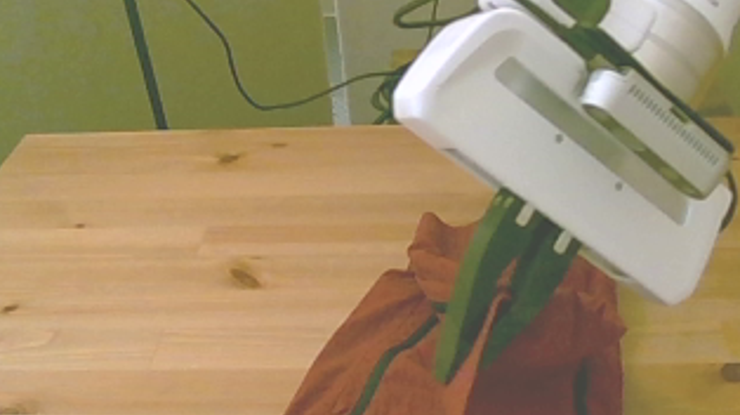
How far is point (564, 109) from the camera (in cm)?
48.3
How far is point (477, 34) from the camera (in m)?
0.452
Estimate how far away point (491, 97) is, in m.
0.463
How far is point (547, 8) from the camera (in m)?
0.457
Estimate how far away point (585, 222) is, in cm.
49.0
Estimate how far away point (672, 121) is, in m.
0.491
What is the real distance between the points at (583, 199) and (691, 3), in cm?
11.6
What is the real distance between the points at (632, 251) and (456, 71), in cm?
14.2
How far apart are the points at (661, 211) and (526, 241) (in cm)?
8.2
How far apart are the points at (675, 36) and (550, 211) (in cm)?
11.0
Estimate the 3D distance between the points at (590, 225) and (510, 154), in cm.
6.2
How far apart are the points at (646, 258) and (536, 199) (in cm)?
7.7
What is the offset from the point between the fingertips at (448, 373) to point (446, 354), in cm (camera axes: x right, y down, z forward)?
-0.1, -1.1, -0.8
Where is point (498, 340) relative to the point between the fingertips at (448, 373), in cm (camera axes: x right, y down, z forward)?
2.6, -1.8, -0.2
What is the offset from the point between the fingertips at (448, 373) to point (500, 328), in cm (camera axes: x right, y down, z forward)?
2.7, -2.4, -0.2
